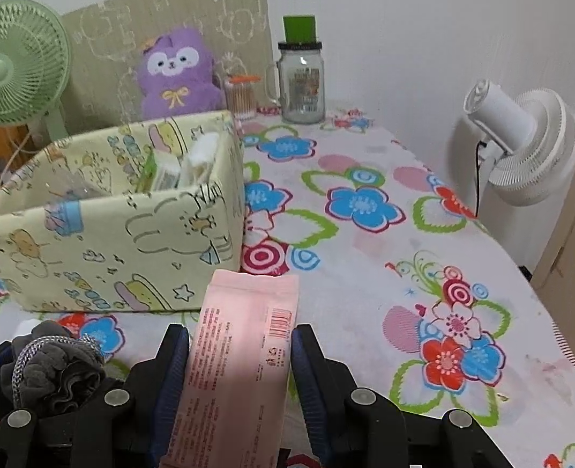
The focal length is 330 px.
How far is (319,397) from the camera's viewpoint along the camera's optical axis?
0.258ft

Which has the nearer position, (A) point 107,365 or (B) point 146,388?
(B) point 146,388

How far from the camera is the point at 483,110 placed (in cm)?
54.4

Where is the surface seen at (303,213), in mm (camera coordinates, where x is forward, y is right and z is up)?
(319, 16, 19)

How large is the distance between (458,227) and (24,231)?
364mm

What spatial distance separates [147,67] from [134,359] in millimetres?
495

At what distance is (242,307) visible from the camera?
12.7 centimetres

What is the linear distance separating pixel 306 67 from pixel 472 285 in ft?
1.313

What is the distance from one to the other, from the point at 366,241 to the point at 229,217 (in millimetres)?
142

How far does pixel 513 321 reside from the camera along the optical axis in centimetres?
20.5

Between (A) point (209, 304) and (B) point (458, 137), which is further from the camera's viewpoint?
(B) point (458, 137)

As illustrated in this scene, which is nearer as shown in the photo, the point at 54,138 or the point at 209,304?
the point at 209,304

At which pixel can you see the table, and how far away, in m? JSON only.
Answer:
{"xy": [376, 260], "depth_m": 0.264}

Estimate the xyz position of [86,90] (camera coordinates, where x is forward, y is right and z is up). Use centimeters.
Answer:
(54.3, -40.1, 30.6)

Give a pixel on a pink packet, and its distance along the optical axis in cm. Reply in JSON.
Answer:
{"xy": [242, 367], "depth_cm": 10.9}

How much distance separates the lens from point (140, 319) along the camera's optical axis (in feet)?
0.704

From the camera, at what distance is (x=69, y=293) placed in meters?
0.197

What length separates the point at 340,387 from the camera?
8.3cm

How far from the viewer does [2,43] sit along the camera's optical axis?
27.3 cm
